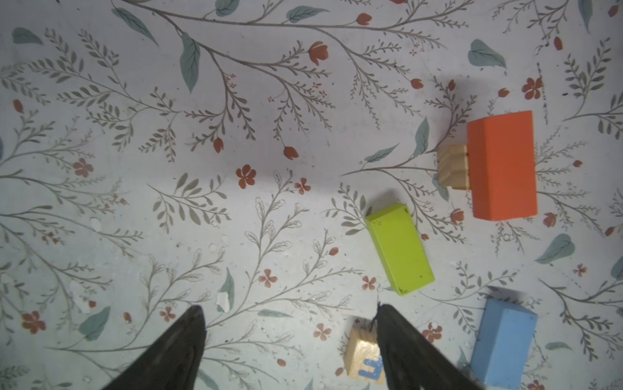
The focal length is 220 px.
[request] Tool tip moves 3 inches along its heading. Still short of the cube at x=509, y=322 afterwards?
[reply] nope
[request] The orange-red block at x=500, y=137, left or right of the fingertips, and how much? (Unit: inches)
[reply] right: 4.9 inches
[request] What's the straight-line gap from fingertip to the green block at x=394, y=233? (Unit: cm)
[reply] ~10.7 centimetres
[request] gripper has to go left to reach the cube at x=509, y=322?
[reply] nope
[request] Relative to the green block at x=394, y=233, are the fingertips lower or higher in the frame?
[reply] lower
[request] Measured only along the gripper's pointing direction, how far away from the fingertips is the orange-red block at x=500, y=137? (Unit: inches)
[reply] ~2.6 inches
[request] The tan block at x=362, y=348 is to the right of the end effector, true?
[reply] yep
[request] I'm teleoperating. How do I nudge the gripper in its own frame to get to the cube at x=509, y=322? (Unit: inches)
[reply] right: 6.7 inches, then down: 2.9 inches, then forward: 1.9 inches
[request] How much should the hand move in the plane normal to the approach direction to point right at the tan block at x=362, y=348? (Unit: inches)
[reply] right: 2.2 inches, then down: 3.6 inches
